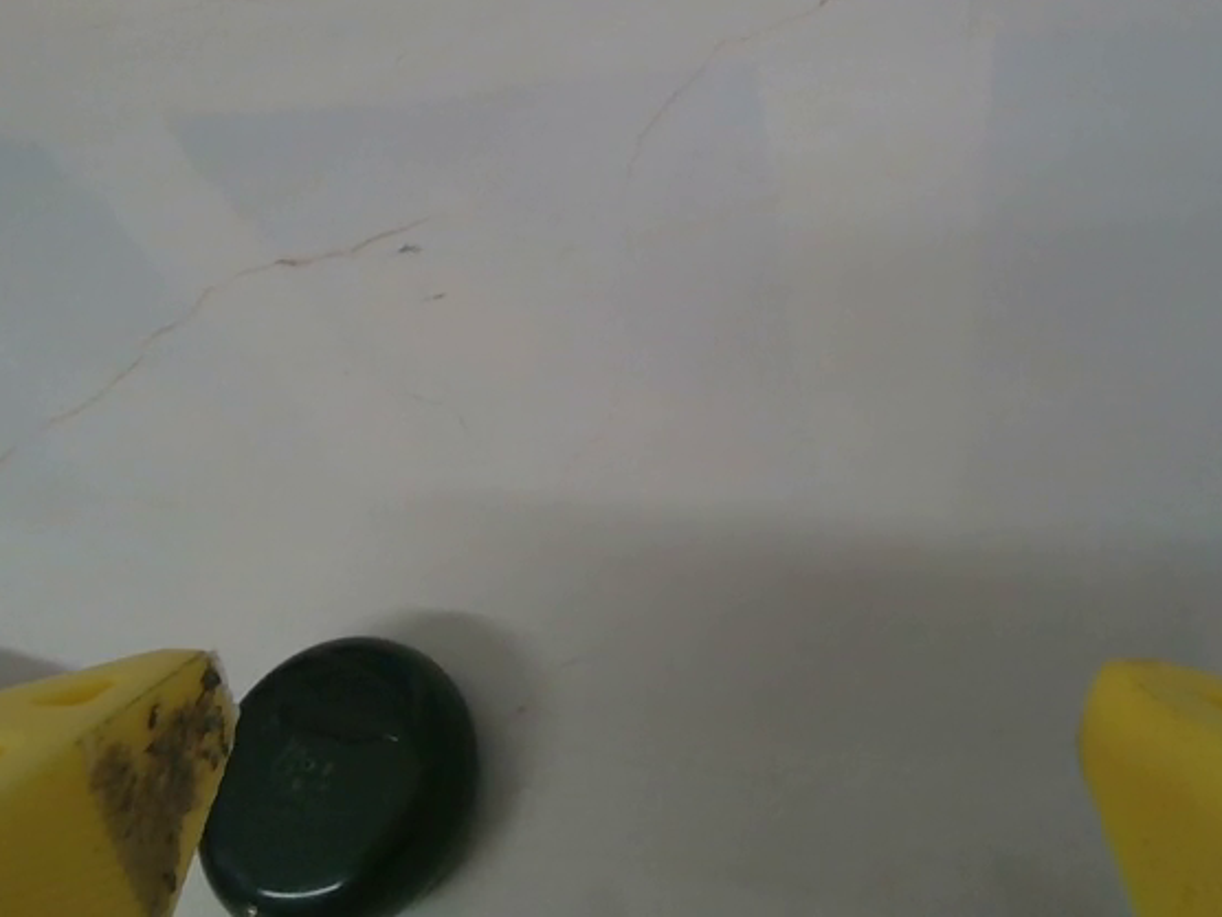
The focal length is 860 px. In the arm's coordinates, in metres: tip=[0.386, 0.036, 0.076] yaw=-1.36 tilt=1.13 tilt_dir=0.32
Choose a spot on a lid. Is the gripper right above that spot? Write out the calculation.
Lid: at (343, 805)
Where the gripper would land: (733, 823)
Offset right in the image ≈ -0.062 m
Offset up in the image ≈ 0.001 m
Image right, in the arm's axes = (cos(yaw), sin(yaw)) = (cos(-1.36), sin(-1.36)) = (0.209, -0.978)
Image up, in the arm's axes = (-sin(yaw), cos(yaw)) = (0.978, 0.209)
Move = offset right · image right + offset up · image up = -0.062 · (0.209, -0.978) + 0.001 · (0.978, 0.209) = (-0.012, 0.061) m
New position = tip + move = (0.386, 0.036) + (-0.012, 0.061) = (0.374, 0.097) m
Distance to move = √((-0.012)² + 0.061²) = 0.062 m
Lined up (within 0.02 m)? 0.062 ≥ 0.02, so no
